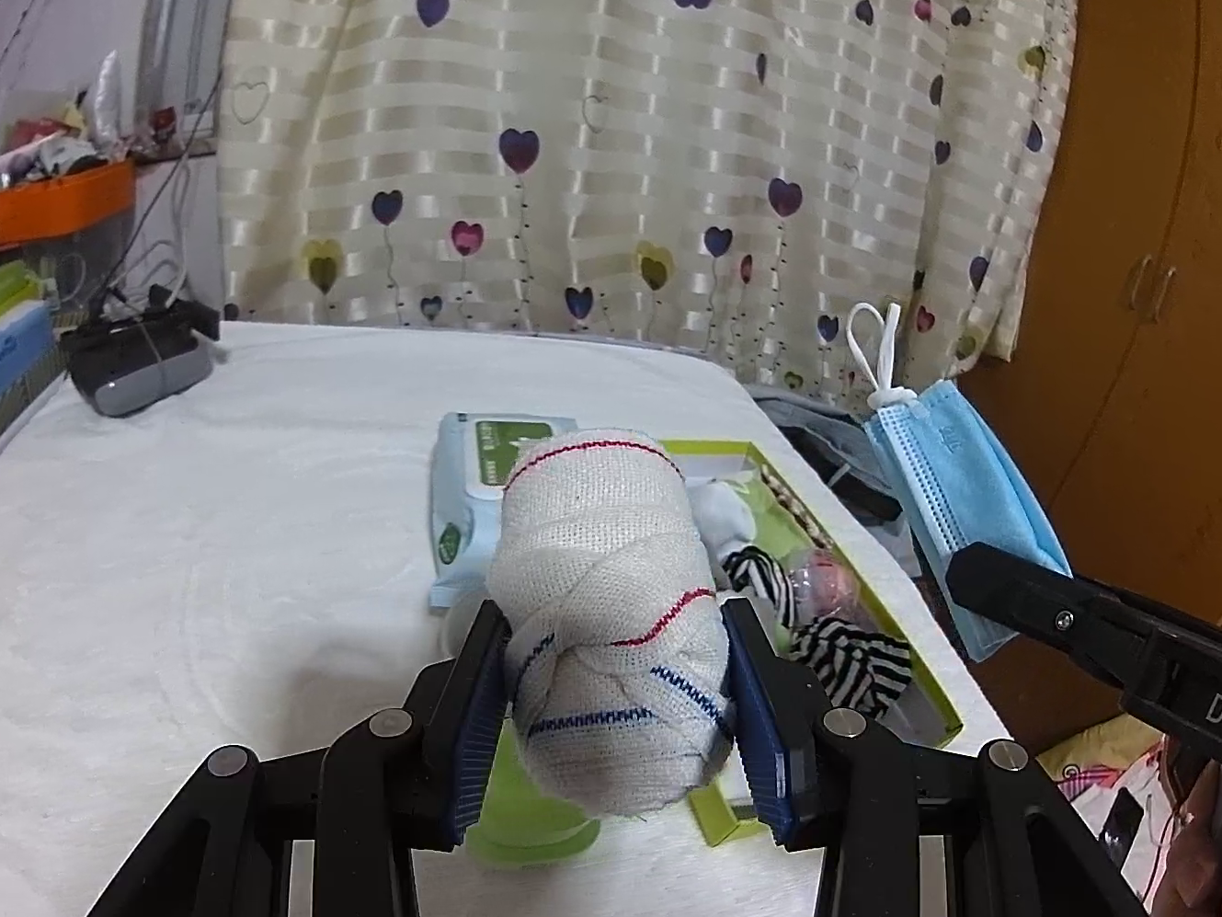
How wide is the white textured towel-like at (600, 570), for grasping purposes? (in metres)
0.038 m
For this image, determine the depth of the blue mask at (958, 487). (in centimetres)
14.6 cm
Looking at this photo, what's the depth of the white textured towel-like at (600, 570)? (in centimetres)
9.8 cm
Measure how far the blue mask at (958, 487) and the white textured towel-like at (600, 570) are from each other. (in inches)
4.6 in
